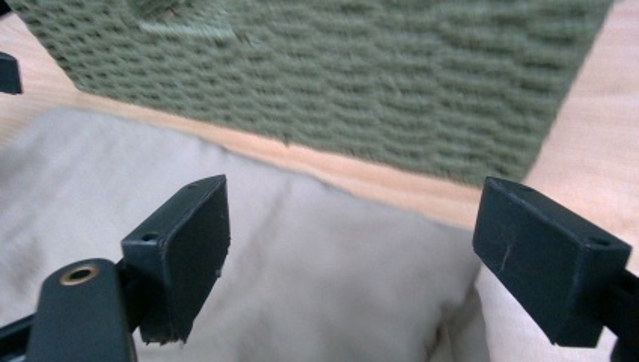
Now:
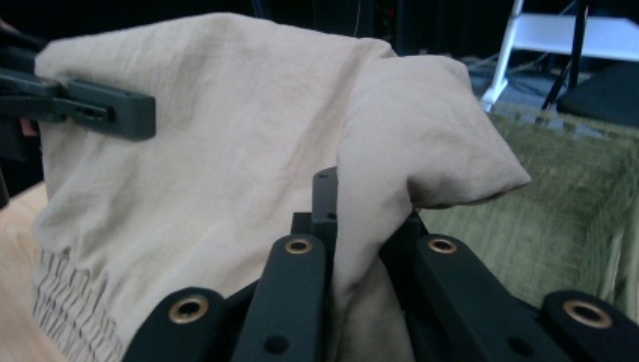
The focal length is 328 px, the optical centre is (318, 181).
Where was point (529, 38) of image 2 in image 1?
out of view
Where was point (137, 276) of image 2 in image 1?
out of view
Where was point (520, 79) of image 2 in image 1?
out of view
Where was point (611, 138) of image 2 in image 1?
out of view
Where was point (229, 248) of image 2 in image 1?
out of view
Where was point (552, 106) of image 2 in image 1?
out of view
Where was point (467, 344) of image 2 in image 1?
on the gripper
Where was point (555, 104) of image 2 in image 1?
out of view
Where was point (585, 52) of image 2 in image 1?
out of view
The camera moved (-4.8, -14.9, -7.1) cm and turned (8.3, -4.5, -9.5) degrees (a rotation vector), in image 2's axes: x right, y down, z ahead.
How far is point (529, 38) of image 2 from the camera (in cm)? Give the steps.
Match in image 1: out of view, so can't triangulate
Estimated depth ≈ 150.3 cm
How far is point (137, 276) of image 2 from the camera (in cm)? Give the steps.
Match in image 1: out of view, so can't triangulate
Estimated depth ≈ 13.4 cm
